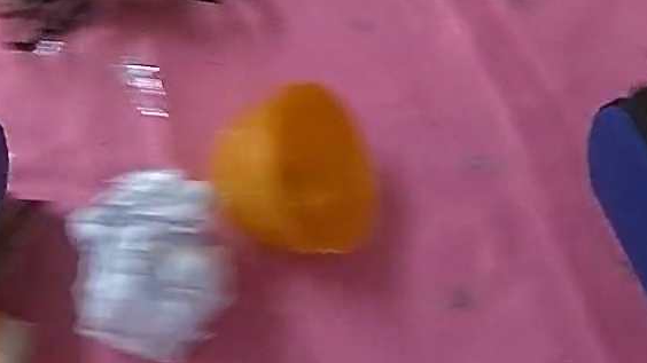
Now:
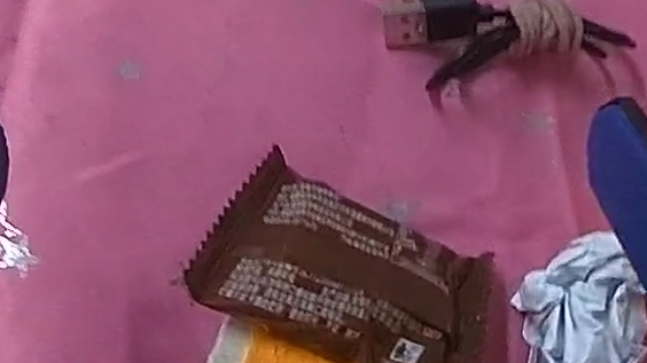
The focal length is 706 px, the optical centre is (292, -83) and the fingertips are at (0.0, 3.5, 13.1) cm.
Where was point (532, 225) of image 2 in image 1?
[113, 168]
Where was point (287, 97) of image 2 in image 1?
out of view
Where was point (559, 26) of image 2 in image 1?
out of view
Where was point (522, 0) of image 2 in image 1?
out of view
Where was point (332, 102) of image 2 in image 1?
out of view
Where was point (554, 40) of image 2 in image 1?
out of view
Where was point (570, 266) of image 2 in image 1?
[111, 205]
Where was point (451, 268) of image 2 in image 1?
[6, 213]
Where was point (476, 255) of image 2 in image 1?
[35, 199]
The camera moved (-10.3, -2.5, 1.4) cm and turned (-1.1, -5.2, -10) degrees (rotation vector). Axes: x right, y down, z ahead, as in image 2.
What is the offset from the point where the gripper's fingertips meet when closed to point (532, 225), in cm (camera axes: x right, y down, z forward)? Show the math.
In image 1: (113, 168)
Lens distortion: too large to triangulate
Estimated depth ≈ 16.4 cm
Right of the camera ≈ 6.3 cm
Down from the camera ≈ 8.0 cm
From the fingertips = (right, down, depth) - fingertips = (6.3, 8.0, 16.4) - (0.0, 3.5, 13.1) = (6.3, 4.5, 3.3) cm
Would closing now pinch that exact spot? no
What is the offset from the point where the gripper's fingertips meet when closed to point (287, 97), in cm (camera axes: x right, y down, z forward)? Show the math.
In image 1: out of view, so can't triangulate
Estimated depth ≈ 17.5 cm
Right of the camera = (x - centre x) * depth / focal length = (287 - 292) * 17.5 / 706 = -0.1 cm
Down from the camera = (y - centre y) * depth / focal length = (97 - (-83)) * 17.5 / 706 = 4.5 cm
From the fingertips = (right, down, depth) - fingertips = (-0.1, 4.5, 17.5) - (0.0, 3.5, 13.1) = (-0.1, 1.0, 4.4) cm
Would closing now pinch that exact spot? no
